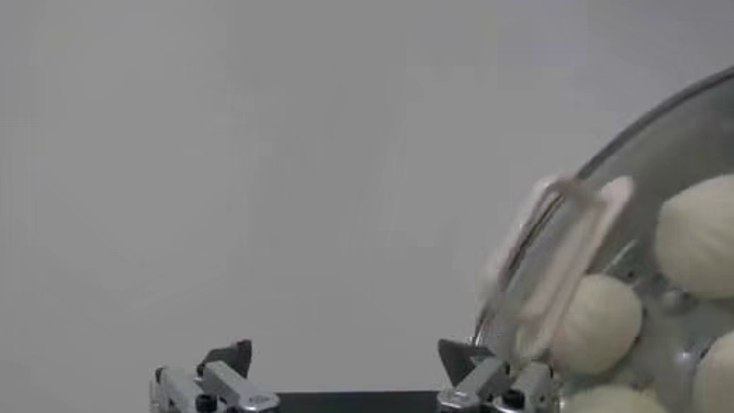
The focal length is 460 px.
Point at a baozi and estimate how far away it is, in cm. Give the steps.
Location: (717, 229)
Edge pixels: (710, 179), (710, 298)
Span in the image = 298 - 179 = 119 px
Real span ≈ 7.1 cm
Depth = focal length * real span / span in the image = 460 * 7.1 / 119 = 27.4 cm
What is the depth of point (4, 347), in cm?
57.9
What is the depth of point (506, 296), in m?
0.390
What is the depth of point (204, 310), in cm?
59.3
